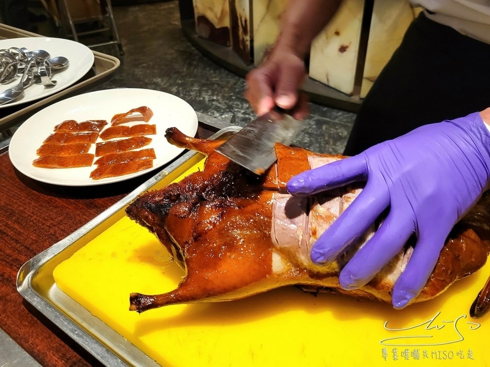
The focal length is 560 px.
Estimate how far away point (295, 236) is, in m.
0.565
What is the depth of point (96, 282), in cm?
62.3
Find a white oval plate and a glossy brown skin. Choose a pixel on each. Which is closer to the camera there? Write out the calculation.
White oval plate: at (101, 111), depth: about 92.0 cm
Glossy brown skin: at (64, 161), depth: about 79.5 cm
Compare the depths: 79.5 < 92.0
Closer: glossy brown skin
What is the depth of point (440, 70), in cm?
74.5
